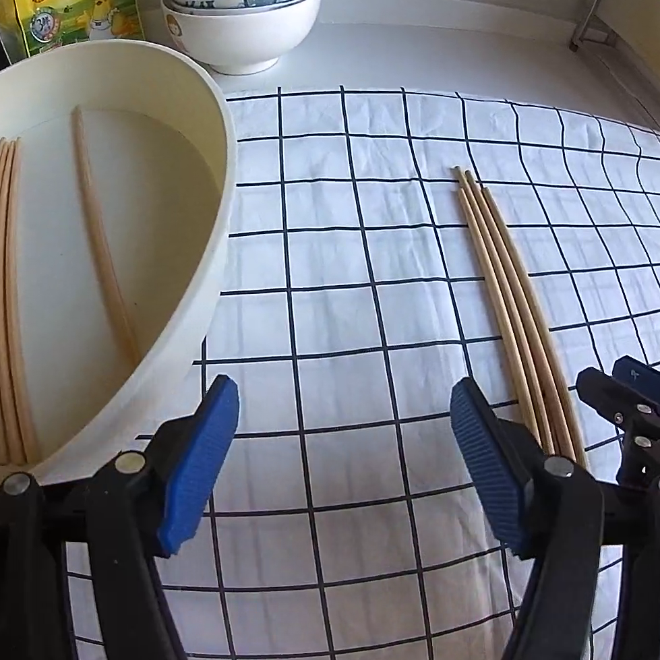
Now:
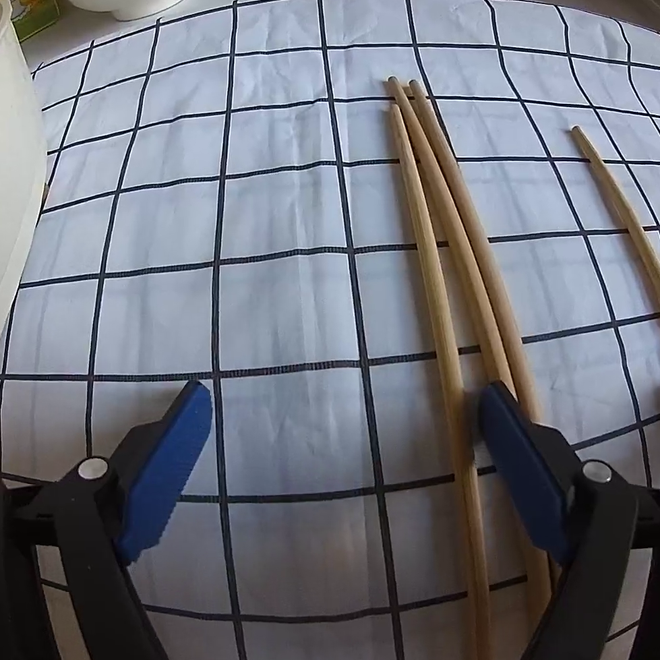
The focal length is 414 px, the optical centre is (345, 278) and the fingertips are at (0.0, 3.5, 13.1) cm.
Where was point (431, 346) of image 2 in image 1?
[498, 335]
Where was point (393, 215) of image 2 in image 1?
[470, 261]
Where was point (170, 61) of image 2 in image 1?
[297, 130]
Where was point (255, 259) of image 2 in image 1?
[398, 283]
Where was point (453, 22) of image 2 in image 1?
[491, 124]
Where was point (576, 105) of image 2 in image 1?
[565, 186]
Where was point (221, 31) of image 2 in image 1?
[335, 112]
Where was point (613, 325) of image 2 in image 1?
[587, 324]
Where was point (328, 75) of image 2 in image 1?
[415, 160]
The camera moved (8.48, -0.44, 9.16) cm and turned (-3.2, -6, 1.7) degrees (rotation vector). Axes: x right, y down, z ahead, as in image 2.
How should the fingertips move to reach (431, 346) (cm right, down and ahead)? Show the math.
Same point in image 1: (498, 335)
Lens distortion: too large to triangulate
Estimated depth ≈ 12.7 cm
Right of the camera = (x - centre x) × depth / focal length = (431 - 345) × 12.7 / 414 = 2.6 cm
Down from the camera = (y - centre y) × depth / focal length = (346 - 278) × 12.7 / 414 = 2.1 cm
From the fingertips = (right, down, depth) - fingertips = (2.6, 2.1, 12.7) - (0.0, 3.5, 13.1) = (2.6, -1.4, -0.4) cm
Would closing now pinch that exact spot? maybe
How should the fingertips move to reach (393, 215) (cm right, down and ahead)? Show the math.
Same point in image 1: (470, 261)
Lens distortion: small
With the camera's turn undone = (470, 261) rotated by (3.2, 6, -1.7) degrees = (519, 232)
Disparity in x = 519 - 393 = 126 px
Pixels from centre = 519 - 345 = 174 px
Depth = (focal length × move right - pixels from centre × move ahead) / disparity = (414 × 8.48 - 174 × 9.16) / 126 = (3510.72 - 1593.84) / 126 = 1916.88 / 126 = 15.2 cm
Right of the camera = (x - centre x) × depth / focal length = (393 - 345) × 15.2 / 414 = 1.8 cm
Down from the camera = (y - centre y) × depth / focal length = (215 - 278) × 15.2 / 414 = -2.3 cm
From the fingertips = (right, down, depth) - fingertips = (1.8, -2.3, 15.2) - (0.0, 3.5, 13.1) = (1.8, -5.8, 2.1) cm
Would closing now pinch that exact spot? no
